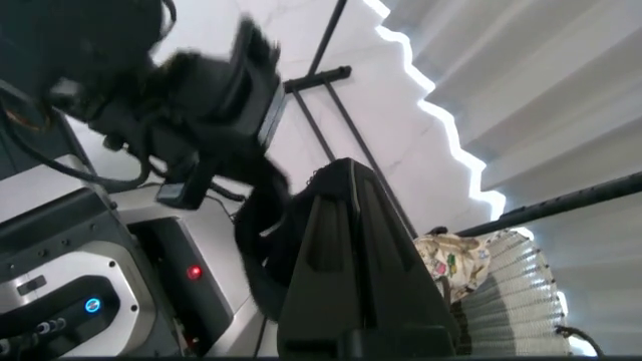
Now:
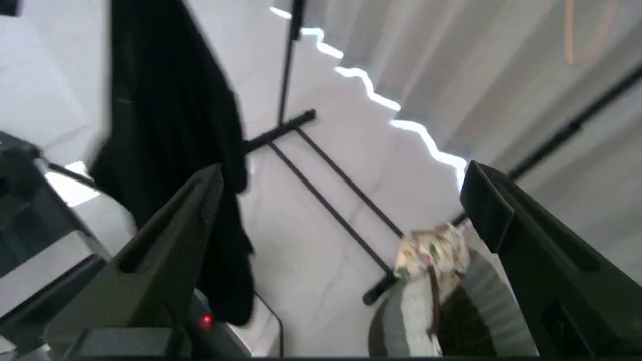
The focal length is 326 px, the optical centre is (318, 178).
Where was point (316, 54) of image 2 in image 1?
[361, 6]
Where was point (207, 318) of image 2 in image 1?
[196, 269]
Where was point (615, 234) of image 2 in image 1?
[618, 275]
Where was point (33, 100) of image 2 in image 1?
out of view
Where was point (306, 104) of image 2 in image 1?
[342, 59]
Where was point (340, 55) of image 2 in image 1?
[386, 13]
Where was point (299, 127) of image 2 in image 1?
[330, 83]
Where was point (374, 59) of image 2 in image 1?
[422, 27]
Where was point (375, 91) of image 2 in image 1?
[413, 63]
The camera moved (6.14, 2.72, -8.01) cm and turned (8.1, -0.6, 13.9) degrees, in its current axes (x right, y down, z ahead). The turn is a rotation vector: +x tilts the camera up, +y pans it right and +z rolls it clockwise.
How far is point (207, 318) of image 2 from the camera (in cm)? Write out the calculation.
Same point in image 1: (196, 269)
Lens distortion: small
Without the rotation = (196, 269) rotated by (-8.1, 0.6, -13.9) degrees = (225, 349)
Parallax in y = 349 - 318 = 31 px
Pixels from centre = 349 - 178 = 171 px
Depth = (focal length * move down - pixels from centre * move ahead) / parallax = (326 * 2.72 - 171 * (-8.01)) / 31 = (886.72 - (-1369.71)) / 31 = 2256.43 / 31 = 72.8 cm
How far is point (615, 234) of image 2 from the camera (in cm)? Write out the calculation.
Same point in image 1: (618, 275)
Lens distortion: too large to triangulate
Depth: about 111.7 cm
